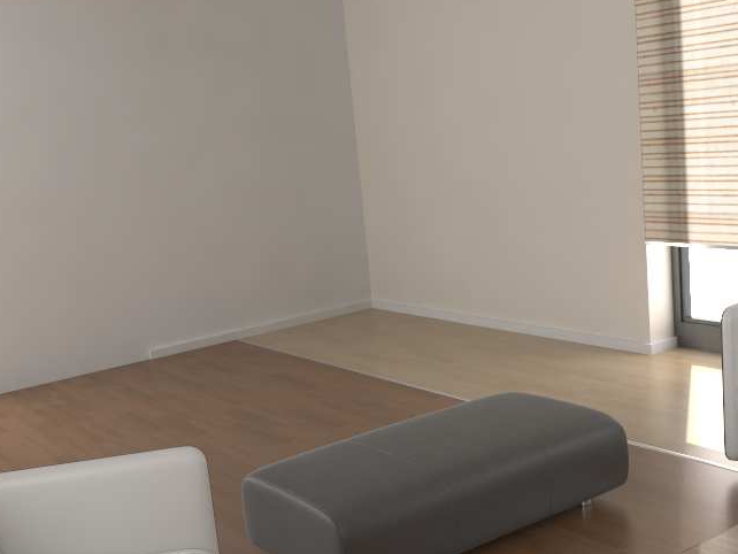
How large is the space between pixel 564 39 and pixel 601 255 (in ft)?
4.15

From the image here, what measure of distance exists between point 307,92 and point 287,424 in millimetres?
3184

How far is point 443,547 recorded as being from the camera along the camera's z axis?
3268mm

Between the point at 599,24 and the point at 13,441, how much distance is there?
3910 millimetres

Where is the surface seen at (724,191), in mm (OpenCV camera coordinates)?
(1802, -432, 5257)

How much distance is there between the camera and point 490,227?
6757 millimetres

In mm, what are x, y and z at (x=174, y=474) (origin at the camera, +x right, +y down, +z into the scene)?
(-535, 541, 2762)

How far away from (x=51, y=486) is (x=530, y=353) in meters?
3.86

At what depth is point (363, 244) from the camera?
312 inches

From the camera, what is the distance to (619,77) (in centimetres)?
571

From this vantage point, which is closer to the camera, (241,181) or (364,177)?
(241,181)

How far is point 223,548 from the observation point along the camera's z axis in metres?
3.69

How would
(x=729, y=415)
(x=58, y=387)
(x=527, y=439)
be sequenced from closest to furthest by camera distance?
(x=527, y=439) → (x=729, y=415) → (x=58, y=387)

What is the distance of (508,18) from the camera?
6308 millimetres

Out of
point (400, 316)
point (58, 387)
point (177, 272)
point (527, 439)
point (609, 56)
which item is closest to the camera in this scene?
point (527, 439)

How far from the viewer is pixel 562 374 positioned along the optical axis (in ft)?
18.4

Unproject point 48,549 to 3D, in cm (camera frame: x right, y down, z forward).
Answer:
(-87, 74, 273)

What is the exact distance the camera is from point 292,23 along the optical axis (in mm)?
7418

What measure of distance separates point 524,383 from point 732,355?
5.69 feet

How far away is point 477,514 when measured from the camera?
334 cm

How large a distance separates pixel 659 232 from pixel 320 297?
2.89 meters

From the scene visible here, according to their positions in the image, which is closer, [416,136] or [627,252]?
[627,252]

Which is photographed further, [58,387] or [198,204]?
[198,204]
